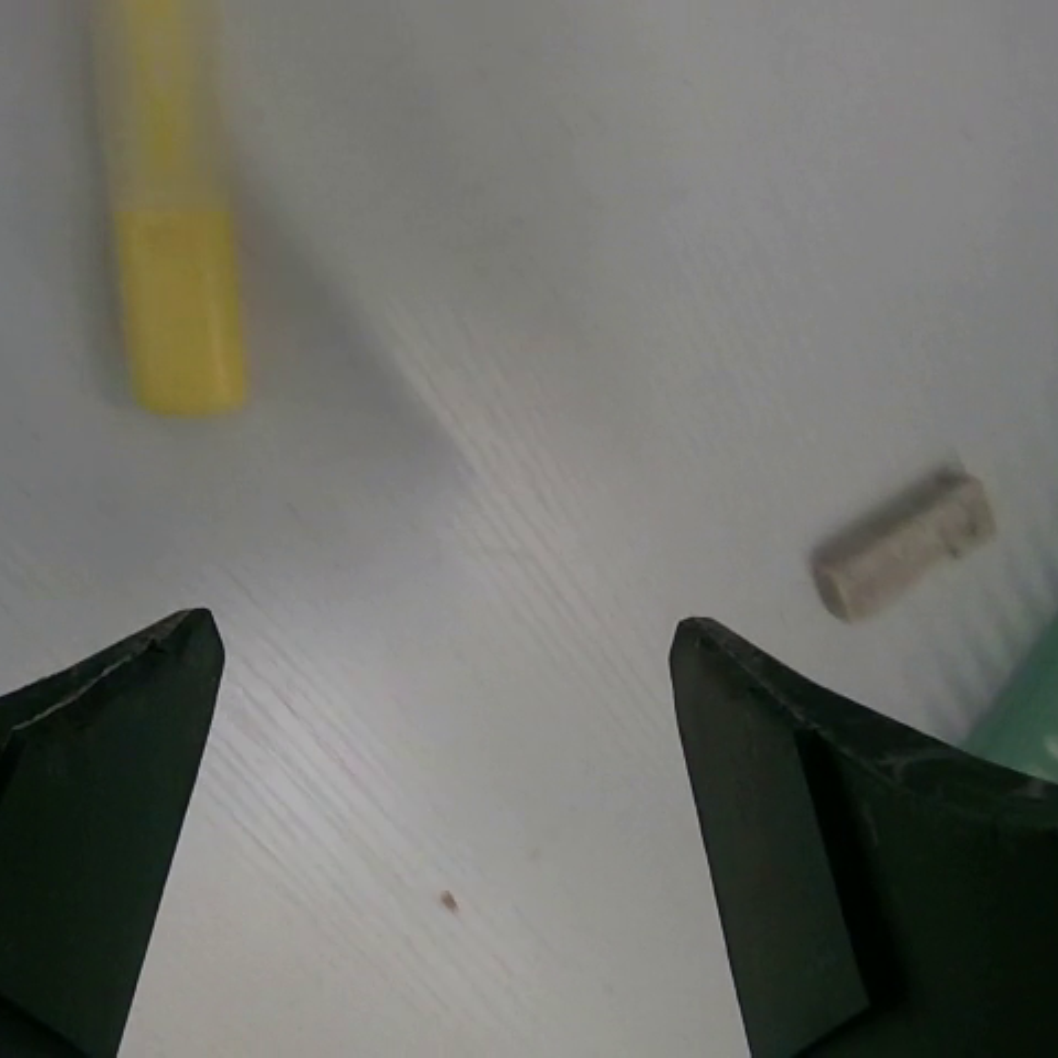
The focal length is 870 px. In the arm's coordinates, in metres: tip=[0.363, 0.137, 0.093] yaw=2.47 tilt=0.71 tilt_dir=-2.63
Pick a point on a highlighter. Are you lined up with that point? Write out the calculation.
Highlighter: pixel (168, 186)
Where the gripper would land if lowered vertically: (362, 538)
Offset right in the image ≈ -0.040 m
Offset up in the image ≈ 0.079 m
Image right, in the arm's axes = (cos(yaw), sin(yaw)) = (cos(2.47), sin(2.47)) = (-0.783, 0.622)
Image up, in the arm's axes = (-sin(yaw), cos(yaw)) = (-0.622, -0.783)
Move = offset right × image right + offset up × image up = -0.040 × (-0.783, 0.622) + 0.079 × (-0.622, -0.783) = (-0.018, -0.087) m
Target = tip + move = (0.363, 0.137) + (-0.018, -0.087) = (0.345, 0.050) m
Length of the move = √((-0.018)² + (-0.087)²) = 0.089 m
Lined up (within 0.02 m)? 0.089 ≥ 0.02, so no
